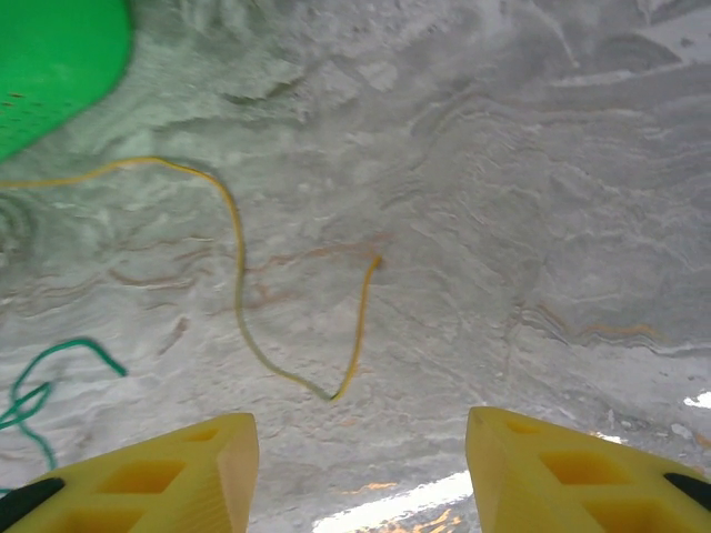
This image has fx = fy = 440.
How far left/right must the TCP travel to sit in line with the green basket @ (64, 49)? Report lengths in millimeters. Answer: left 116mm
what is distance of the green basket to the camera
Report lengths in millimeters. Answer: around 169mm
